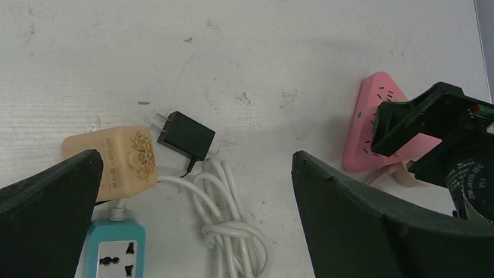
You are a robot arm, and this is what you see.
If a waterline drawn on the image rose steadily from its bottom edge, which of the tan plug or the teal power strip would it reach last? the tan plug
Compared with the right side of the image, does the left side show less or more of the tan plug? more
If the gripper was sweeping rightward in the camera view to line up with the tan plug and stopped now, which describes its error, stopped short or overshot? overshot
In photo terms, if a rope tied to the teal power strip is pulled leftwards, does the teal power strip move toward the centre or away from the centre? away from the centre
